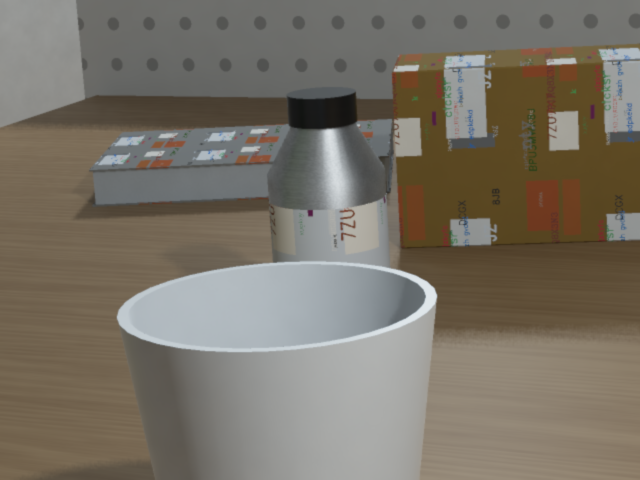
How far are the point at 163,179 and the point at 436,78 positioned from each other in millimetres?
233

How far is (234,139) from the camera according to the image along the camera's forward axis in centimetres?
116.0

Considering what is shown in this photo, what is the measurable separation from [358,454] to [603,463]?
0.606ft

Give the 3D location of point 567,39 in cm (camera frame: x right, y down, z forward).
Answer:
(18.7, -15.2, 134.5)

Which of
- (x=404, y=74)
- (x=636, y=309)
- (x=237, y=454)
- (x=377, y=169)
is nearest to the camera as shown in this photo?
(x=237, y=454)

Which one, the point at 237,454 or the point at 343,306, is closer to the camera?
the point at 237,454

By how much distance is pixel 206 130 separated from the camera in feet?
3.932

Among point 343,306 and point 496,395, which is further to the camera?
point 496,395

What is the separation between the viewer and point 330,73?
143.2cm

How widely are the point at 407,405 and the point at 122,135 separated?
742 millimetres

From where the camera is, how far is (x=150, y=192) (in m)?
1.093

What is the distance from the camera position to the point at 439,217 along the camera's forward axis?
94.3 centimetres

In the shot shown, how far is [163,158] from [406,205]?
224 millimetres

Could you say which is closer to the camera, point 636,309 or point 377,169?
point 377,169

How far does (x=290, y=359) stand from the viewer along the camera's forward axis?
0.458m

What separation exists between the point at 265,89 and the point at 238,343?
932mm

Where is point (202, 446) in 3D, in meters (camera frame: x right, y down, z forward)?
(-0.031, 0.055, 0.473)

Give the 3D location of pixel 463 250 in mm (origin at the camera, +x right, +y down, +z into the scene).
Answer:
(76, 6, 938)

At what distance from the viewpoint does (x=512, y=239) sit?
942mm

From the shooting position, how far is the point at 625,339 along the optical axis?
30.42 inches

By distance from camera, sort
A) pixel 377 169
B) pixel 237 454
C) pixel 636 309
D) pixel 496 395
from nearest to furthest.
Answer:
pixel 237 454
pixel 496 395
pixel 377 169
pixel 636 309

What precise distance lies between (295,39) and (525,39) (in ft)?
0.635

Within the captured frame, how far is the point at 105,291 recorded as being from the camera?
901 mm
